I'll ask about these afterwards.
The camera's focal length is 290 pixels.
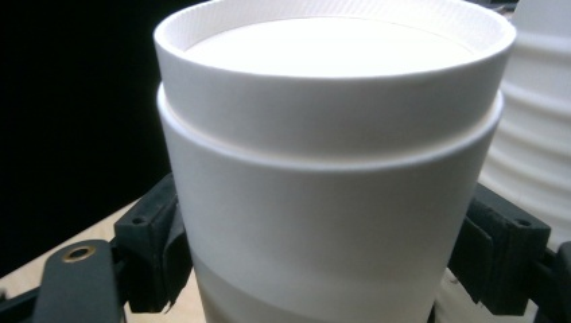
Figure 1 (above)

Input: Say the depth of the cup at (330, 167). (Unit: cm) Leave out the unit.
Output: 4.2
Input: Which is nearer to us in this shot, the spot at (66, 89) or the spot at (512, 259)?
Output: spot at (512, 259)
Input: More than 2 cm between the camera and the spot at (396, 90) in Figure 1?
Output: Yep
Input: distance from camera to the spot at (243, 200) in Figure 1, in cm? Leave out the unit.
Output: 4.8
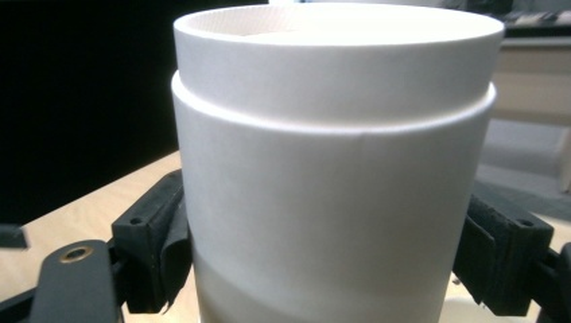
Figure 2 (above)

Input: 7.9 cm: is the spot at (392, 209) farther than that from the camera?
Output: Nope
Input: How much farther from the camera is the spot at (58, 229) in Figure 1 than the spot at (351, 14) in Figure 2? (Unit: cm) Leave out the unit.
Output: 59.0
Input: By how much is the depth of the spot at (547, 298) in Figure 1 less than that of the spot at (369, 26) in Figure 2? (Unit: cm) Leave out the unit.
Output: 2.0
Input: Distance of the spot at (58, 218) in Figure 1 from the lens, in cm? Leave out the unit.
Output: 67.7
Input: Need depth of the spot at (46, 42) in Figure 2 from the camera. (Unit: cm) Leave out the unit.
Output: 70.2
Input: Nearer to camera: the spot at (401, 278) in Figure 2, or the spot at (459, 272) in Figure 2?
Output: spot at (401, 278) in Figure 2
